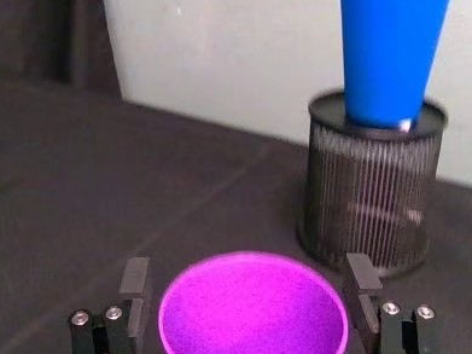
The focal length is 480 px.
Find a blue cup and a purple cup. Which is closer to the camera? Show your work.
Blue cup: pixel (391, 12), depth ~ 25.5 cm
Purple cup: pixel (242, 308), depth ~ 17.2 cm
Comparison: 17.2 < 25.5
Closer to the camera: purple cup
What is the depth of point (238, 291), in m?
0.170
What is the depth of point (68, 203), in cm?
38.5
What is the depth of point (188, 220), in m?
0.362
